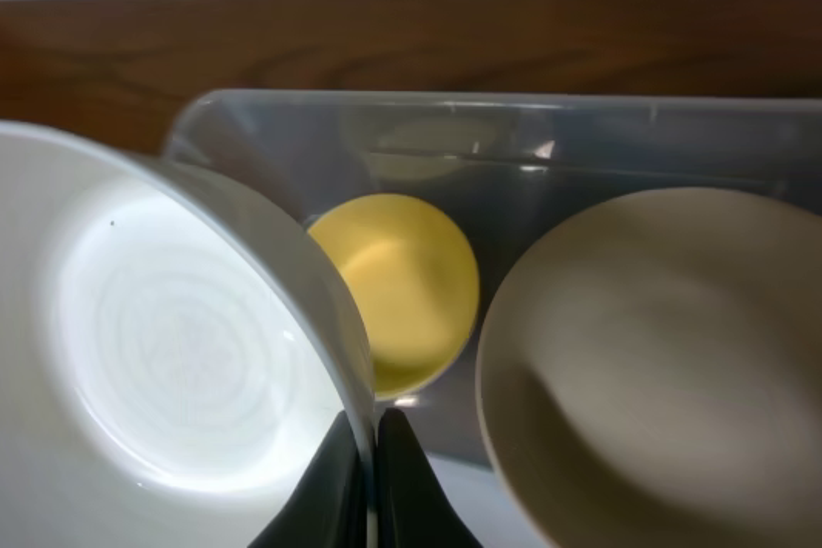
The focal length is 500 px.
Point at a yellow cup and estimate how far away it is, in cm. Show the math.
Location: (395, 246)
Endpoints: (371, 195), (443, 371)
Apparent size = √((443 − 371)² + (371 − 195)²) = 190 px
Real size ≈ 10.8 cm
Distance = focal length × real size ÷ apparent size = 500 × 10.8 ÷ 190 = 28.4 cm
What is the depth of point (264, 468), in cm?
14.0
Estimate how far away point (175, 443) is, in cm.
14.4
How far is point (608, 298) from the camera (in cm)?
24.8
